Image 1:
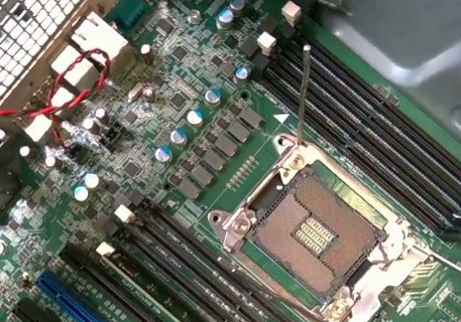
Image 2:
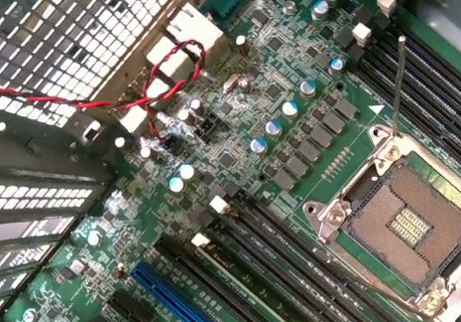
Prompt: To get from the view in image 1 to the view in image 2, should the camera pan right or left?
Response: left

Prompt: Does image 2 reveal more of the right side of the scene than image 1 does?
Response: no

